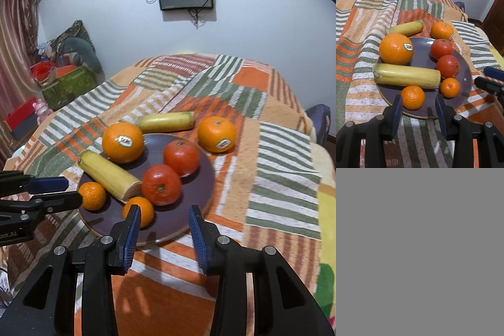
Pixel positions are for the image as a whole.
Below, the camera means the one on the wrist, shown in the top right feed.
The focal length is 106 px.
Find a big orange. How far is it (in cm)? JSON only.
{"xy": [396, 48], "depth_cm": 17.0}
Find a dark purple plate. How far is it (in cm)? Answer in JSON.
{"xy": [464, 78], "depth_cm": 20.4}
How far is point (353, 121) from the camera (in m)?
0.131
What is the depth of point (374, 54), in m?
0.206
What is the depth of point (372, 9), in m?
0.323
